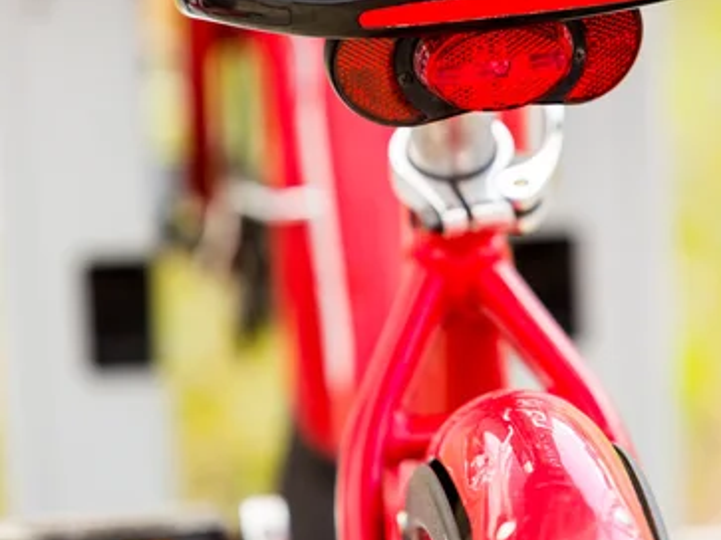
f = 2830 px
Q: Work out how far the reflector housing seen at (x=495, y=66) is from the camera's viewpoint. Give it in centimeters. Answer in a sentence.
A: Seen from the camera, the reflector housing seen at (x=495, y=66) lies at a depth of 96.5 centimeters.
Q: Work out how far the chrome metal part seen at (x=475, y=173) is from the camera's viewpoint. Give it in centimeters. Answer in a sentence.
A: Seen from the camera, the chrome metal part seen at (x=475, y=173) lies at a depth of 105.6 centimeters.
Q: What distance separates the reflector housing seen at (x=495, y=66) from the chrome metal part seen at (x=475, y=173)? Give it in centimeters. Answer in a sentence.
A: The direct distance between the reflector housing seen at (x=495, y=66) and the chrome metal part seen at (x=475, y=173) works out to 9.8 centimeters.
